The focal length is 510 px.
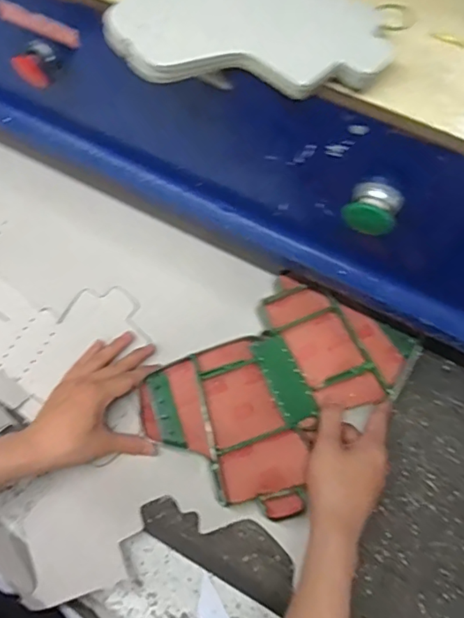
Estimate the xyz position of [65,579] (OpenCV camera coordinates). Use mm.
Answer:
(-166, 264, 501)

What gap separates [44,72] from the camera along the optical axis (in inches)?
17.21

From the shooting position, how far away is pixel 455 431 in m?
0.63

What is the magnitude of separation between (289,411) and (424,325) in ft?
0.53

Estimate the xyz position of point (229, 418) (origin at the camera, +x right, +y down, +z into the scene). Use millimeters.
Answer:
(-6, 116, 560)

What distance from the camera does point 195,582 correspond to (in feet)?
1.84

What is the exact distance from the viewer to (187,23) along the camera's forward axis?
360 millimetres

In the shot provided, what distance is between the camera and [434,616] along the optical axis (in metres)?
0.56

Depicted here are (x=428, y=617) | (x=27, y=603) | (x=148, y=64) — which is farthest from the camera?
(x=428, y=617)

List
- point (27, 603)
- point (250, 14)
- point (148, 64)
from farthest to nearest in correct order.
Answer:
point (27, 603)
point (250, 14)
point (148, 64)

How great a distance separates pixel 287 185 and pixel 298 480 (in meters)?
0.30

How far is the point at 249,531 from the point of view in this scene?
0.56 m

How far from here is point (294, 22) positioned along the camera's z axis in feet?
1.26

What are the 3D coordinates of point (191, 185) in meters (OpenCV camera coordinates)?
(-0.045, -0.133, 0.538)

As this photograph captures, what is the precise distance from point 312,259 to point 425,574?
0.34 meters

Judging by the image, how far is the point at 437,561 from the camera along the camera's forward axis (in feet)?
1.89

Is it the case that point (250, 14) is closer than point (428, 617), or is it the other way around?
point (250, 14)

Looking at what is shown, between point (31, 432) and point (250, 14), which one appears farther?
point (31, 432)

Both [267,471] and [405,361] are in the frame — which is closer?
[267,471]

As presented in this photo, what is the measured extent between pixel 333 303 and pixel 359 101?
0.879ft

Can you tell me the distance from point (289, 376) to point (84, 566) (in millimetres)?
288

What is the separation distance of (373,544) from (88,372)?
0.35m

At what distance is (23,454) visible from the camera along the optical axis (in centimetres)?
48.1
